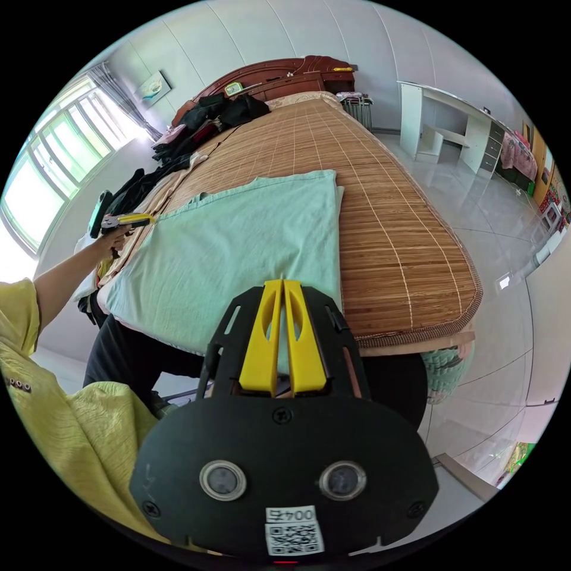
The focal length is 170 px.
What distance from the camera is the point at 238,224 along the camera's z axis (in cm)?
29.3

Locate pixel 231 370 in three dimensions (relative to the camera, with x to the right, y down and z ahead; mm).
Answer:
(-23, 34, 63)

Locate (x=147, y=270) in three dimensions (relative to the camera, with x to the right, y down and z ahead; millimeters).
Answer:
(-333, -46, 315)

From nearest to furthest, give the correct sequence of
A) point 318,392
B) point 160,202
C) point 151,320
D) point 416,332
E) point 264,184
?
point 318,392 < point 416,332 < point 151,320 < point 264,184 < point 160,202

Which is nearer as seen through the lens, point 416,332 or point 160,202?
point 416,332

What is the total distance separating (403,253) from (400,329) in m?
0.093

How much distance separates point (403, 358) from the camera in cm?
14.4

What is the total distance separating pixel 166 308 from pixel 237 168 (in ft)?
1.655

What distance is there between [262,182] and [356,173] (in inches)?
8.52

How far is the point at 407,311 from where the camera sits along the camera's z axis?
145mm

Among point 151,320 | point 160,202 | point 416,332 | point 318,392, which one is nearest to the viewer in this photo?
point 318,392

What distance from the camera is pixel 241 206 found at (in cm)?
32.5

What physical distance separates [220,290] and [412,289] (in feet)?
0.757

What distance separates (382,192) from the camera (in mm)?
245

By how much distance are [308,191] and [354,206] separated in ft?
0.290

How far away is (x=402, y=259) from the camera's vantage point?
167 millimetres

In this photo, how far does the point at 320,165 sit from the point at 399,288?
35.4 centimetres

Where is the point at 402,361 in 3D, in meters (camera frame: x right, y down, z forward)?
(0.124, 0.076, 0.143)

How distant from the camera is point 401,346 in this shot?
14.2 centimetres

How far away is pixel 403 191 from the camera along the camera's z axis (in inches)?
9.15

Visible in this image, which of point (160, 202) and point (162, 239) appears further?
point (160, 202)

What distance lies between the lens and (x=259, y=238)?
0.801ft
